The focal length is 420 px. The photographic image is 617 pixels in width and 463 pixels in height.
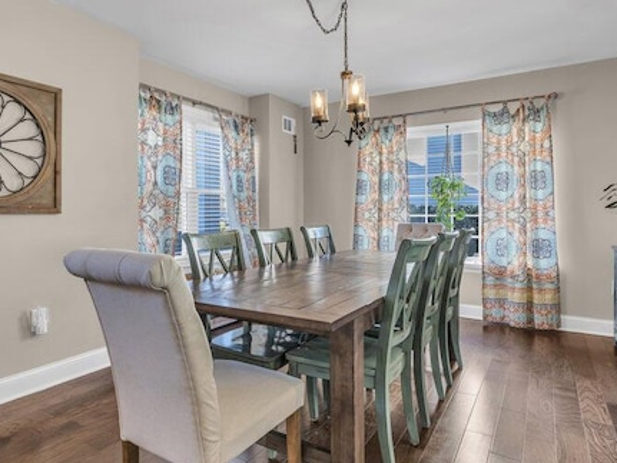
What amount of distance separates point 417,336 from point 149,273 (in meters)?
1.55

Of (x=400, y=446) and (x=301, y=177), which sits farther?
(x=301, y=177)

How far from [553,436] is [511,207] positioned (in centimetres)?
253

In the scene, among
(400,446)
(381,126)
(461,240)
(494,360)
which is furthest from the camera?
(381,126)

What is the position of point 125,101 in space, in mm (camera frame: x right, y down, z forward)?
(-1447, -1027, 3212)

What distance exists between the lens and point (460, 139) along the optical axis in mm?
4694

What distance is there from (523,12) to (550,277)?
2.41 m

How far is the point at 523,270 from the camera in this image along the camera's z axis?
4.25 m

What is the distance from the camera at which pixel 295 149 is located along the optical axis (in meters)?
5.39

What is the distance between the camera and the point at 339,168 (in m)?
5.29

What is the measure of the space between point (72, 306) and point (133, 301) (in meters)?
2.05

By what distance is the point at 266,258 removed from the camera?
2.93m

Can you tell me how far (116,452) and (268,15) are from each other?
2.79 m

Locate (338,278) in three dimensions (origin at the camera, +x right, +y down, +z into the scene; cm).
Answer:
(16, 25, 233)

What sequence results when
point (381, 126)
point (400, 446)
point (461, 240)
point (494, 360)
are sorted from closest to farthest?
point (400, 446) < point (461, 240) < point (494, 360) < point (381, 126)

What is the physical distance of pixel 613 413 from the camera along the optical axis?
8.34 ft

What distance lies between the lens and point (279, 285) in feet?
6.87

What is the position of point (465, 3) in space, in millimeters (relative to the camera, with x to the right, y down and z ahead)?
(1039, -1516, 2822)

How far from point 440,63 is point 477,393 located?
2838 millimetres

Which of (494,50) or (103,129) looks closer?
(103,129)

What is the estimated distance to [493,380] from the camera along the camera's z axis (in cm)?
297

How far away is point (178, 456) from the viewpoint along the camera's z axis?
1.34 meters

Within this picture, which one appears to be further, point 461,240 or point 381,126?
point 381,126
